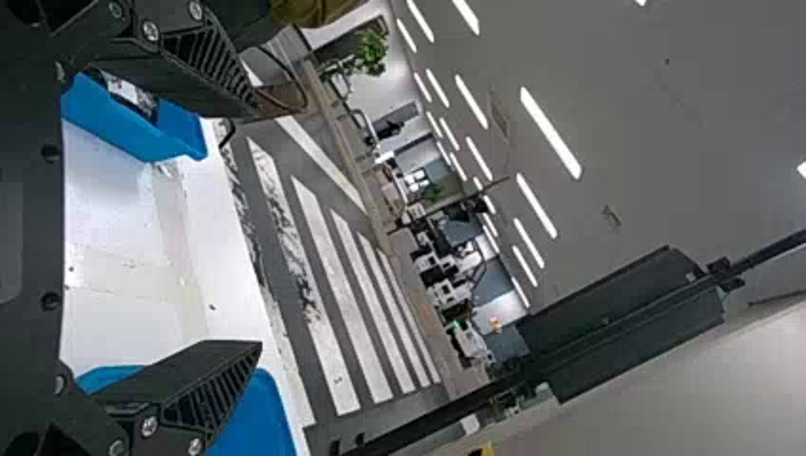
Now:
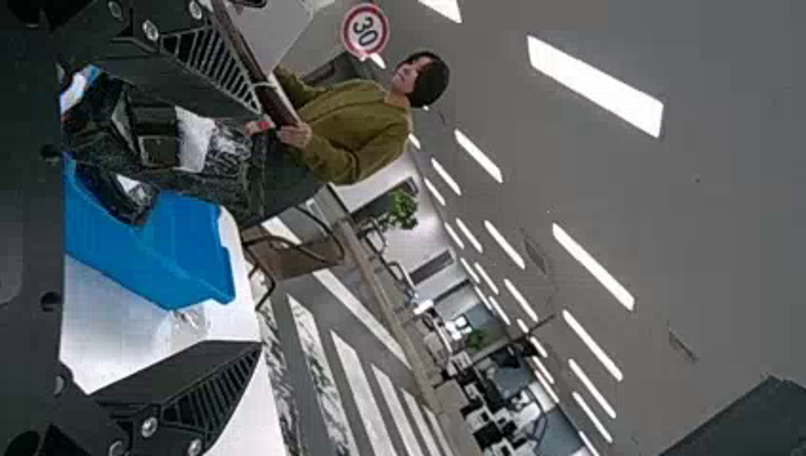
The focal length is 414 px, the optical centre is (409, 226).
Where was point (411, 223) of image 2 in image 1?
[379, 69]
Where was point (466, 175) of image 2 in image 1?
[442, 21]
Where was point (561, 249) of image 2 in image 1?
[525, 114]
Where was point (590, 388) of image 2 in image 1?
[528, 243]
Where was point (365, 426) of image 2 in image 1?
[323, 263]
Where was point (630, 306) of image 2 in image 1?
[576, 175]
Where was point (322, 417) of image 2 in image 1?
[283, 253]
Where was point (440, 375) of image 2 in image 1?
[394, 223]
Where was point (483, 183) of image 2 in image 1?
[458, 32]
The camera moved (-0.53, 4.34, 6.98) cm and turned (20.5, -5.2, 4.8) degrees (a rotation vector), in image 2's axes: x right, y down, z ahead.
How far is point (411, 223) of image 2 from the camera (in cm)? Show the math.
In image 1: (379, 69)
Lens distortion: small
Corrected for the turn = (379, 69) rotated by (-20.5, 5.2, -4.8) degrees = (412, 226)
Parallax in y = 226 - 223 = 3 px, too small to triangulate
Depth by eye ≈ 906.5 cm
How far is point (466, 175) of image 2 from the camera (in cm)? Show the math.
In image 1: (442, 21)
Lens distortion: small
Corrected for the turn = (442, 21) rotated by (-20.5, 5.2, -4.8) degrees = (465, 179)
Parallax in y = 179 - 175 = 4 px, too small to triangulate
Depth by eye ≈ 738.1 cm
